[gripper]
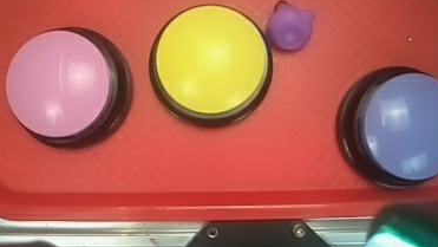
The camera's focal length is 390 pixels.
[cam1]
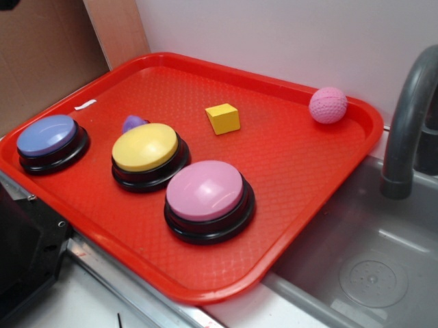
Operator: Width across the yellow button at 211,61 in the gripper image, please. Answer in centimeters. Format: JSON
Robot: {"result_cm": 7.7}
